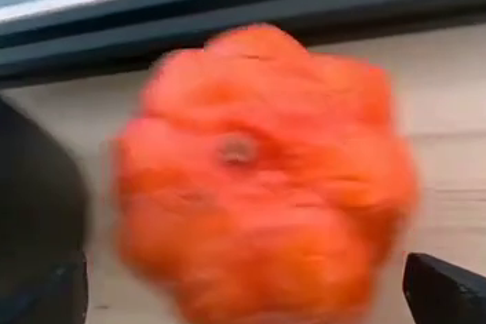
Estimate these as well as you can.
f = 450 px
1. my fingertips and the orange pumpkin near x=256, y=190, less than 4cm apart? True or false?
true
